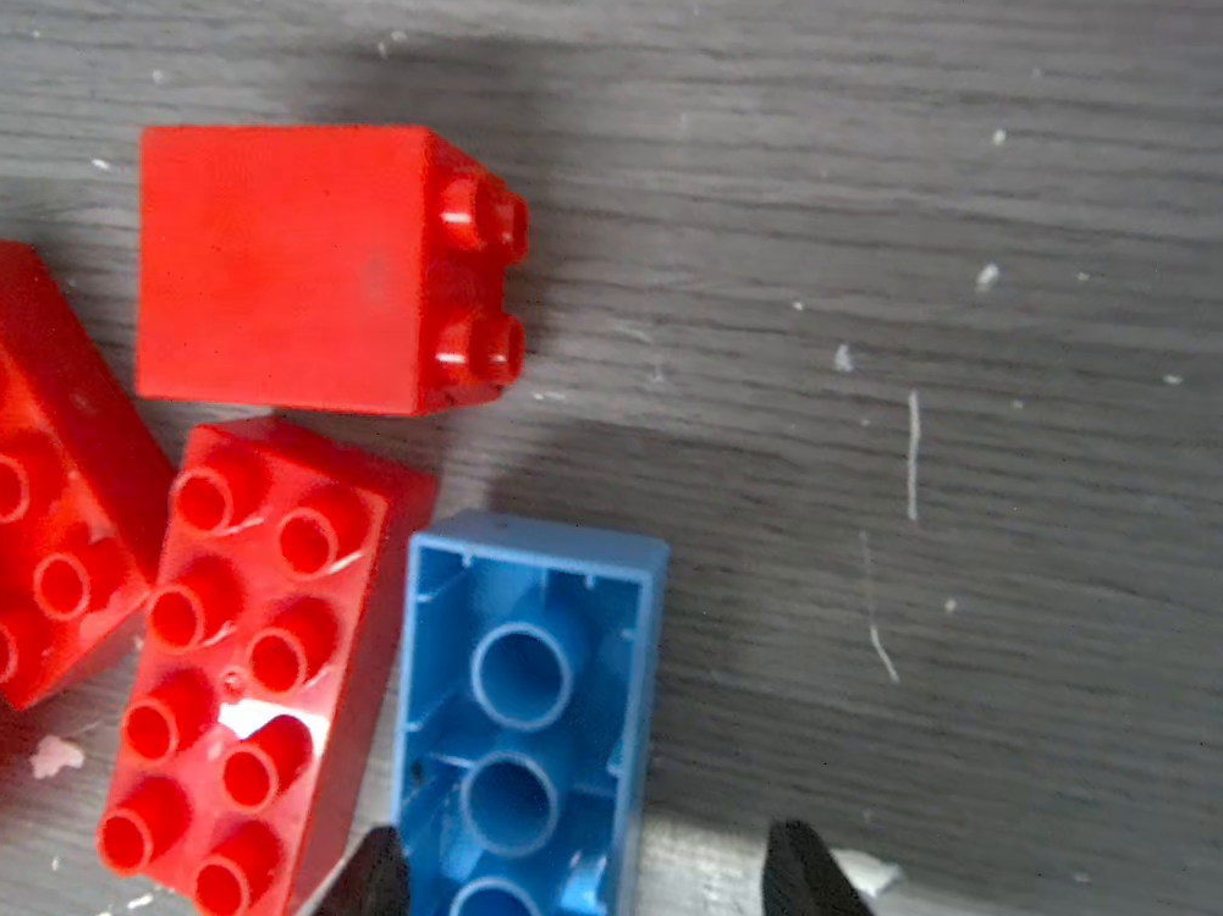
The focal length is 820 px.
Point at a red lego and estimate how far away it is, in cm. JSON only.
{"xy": [330, 244], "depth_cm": 9.4}
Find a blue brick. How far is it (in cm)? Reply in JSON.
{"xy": [534, 600], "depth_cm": 10.6}
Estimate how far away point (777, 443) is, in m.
0.117
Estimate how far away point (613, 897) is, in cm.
10.3
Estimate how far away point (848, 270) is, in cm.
11.3
